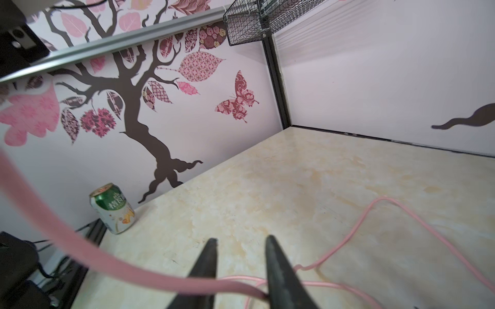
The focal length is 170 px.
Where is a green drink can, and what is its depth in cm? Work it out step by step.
Position in the image: (113, 208)
Endpoints: (99, 187), (127, 229)
Size in the image = √((127 − 99)² + (229 − 187)²) = 50 px
Physical size ≈ 12.2 cm
Distance from the camera = focal length × physical size / size in the image = 170 × 12.2 / 50 = 41.5 cm
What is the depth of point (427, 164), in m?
0.312
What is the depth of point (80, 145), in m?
0.521
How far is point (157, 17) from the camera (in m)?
0.532
